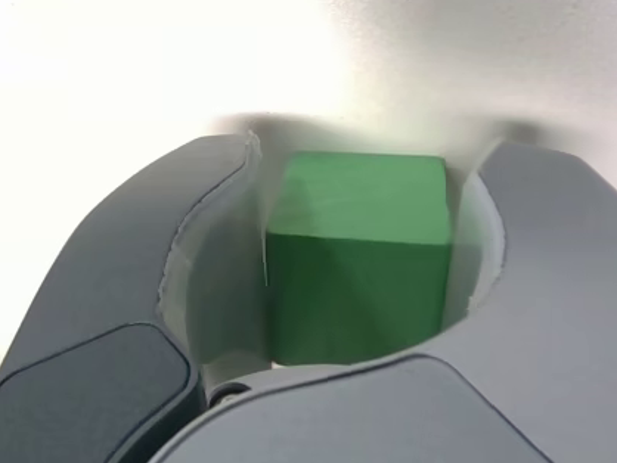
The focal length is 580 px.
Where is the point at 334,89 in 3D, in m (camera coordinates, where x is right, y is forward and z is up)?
(0.006, 0.146, 0.036)

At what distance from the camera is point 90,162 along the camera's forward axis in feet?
0.55

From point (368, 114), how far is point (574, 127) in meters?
0.05

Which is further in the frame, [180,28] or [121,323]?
[180,28]

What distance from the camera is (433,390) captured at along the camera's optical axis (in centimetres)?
6.1

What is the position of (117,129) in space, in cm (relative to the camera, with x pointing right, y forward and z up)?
(-5.5, 16.0, 3.0)

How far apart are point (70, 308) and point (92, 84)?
96 millimetres

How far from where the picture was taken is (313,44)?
0.14 m

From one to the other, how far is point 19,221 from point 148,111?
6.7 cm

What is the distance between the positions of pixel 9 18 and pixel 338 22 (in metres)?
0.09

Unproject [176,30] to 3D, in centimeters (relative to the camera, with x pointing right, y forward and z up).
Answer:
(-3.4, 14.2, 5.2)

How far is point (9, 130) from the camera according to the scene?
0.541ft

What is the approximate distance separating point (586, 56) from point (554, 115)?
0.01 metres

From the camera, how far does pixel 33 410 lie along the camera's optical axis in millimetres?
65

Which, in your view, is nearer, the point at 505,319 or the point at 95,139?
the point at 505,319

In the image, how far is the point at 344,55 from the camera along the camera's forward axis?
141mm

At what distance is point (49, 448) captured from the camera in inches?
2.41

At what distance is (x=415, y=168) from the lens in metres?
0.14

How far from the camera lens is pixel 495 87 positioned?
141 mm

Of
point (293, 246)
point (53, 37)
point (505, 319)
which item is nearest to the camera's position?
point (505, 319)

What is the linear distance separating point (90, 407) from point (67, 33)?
11.6 centimetres

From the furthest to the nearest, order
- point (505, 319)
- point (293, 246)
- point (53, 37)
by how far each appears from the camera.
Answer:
point (53, 37) > point (293, 246) > point (505, 319)

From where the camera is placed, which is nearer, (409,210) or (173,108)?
(409,210)
